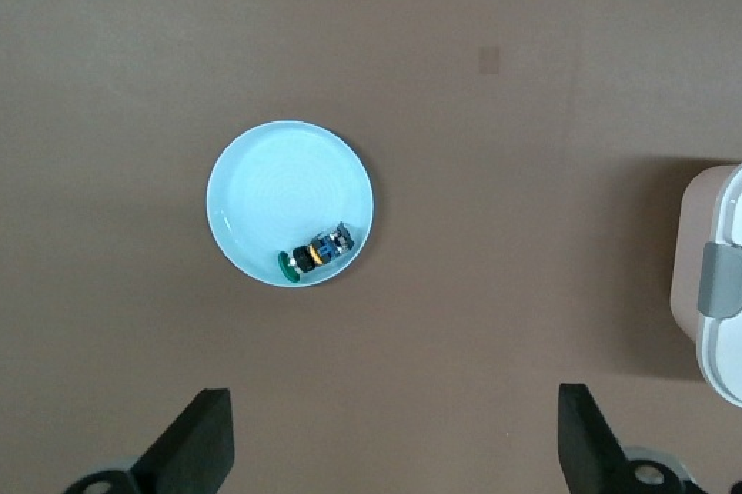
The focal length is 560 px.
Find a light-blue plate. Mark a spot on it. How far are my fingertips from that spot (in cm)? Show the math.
Where the fingertips would meet: at (399, 396), depth ≈ 16.4 cm
Light-blue plate: at (288, 180), depth ≈ 61.7 cm
Ahead = object depth − fingertip depth = 61.7 − 16.4 = 45.3 cm
Right of the fingertips ≈ -15.1 cm
Down from the fingertips ≈ -7.0 cm
Distance = √(ahead² + right² + down²) = √(45.3² + (-15.1)² + (-7.0)²) = 48.3 cm
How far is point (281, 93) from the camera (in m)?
0.611
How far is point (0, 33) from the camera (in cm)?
60.7
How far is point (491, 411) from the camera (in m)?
0.648
